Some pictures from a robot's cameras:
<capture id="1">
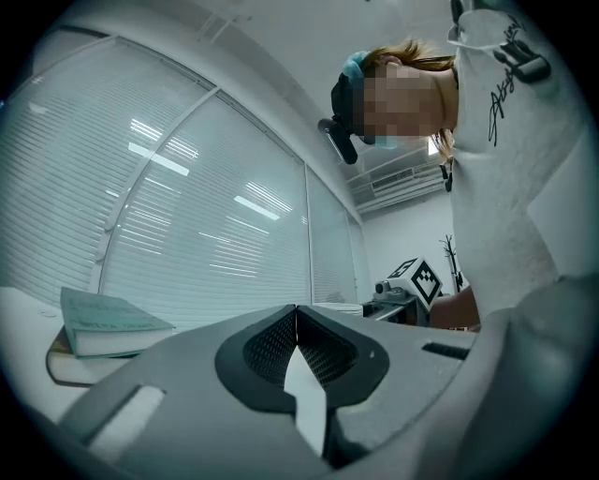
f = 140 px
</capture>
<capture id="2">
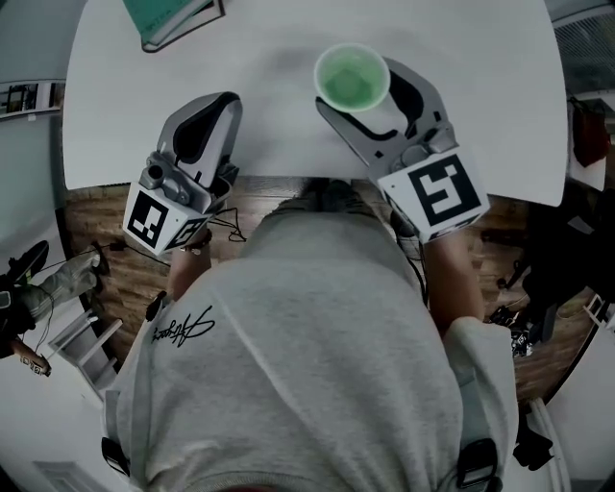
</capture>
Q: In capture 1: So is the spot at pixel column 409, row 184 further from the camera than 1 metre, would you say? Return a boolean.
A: True
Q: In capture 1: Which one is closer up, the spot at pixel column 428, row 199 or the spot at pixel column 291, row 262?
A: the spot at pixel column 291, row 262
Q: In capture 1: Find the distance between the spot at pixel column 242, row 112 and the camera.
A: Its depth is about 0.91 metres.
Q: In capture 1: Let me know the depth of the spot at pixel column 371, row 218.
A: The camera is 3.21 metres from the spot at pixel column 371, row 218.
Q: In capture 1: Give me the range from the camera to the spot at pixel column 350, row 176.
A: That's 2.90 metres.
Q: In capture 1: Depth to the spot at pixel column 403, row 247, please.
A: Roughly 2.54 metres.
